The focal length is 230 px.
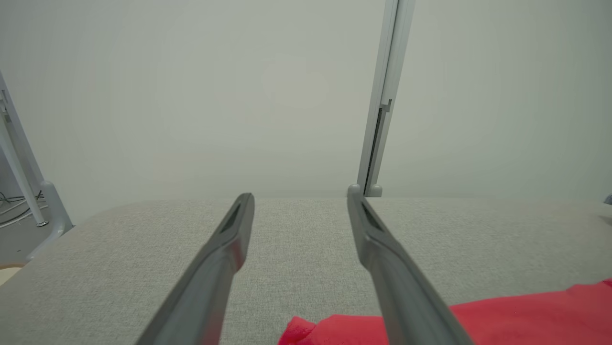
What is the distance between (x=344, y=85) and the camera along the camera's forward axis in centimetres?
63.7

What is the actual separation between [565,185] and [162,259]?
1.261 meters

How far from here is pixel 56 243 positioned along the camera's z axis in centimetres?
29.9

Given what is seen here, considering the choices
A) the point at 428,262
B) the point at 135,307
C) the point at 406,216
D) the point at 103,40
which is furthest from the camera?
the point at 103,40

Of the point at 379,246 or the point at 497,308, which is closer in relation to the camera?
the point at 379,246

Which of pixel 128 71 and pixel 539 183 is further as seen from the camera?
pixel 539 183

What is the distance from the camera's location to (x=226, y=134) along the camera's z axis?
2.191 feet

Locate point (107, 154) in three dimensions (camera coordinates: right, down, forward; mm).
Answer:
(-586, -83, 662)

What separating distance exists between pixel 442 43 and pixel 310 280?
69.2 cm

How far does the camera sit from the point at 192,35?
560 millimetres

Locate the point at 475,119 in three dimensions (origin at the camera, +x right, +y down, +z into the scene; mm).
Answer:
(510, -194, 696)

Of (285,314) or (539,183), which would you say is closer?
(285,314)

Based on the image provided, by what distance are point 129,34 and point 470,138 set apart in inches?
39.00

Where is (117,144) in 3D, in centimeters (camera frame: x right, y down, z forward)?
(-54.8, -10.9, 65.3)

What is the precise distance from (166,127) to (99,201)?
1.170 ft

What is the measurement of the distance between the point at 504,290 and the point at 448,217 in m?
0.147

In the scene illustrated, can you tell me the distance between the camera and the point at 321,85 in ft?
2.075

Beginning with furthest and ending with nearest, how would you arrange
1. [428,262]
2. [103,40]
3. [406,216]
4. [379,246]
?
[103,40], [406,216], [428,262], [379,246]

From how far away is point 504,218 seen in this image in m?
0.387

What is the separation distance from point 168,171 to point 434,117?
81.9 centimetres

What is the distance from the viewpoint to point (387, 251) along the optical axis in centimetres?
7.5

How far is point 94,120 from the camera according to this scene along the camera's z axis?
2.031 feet

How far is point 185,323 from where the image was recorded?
5.4cm
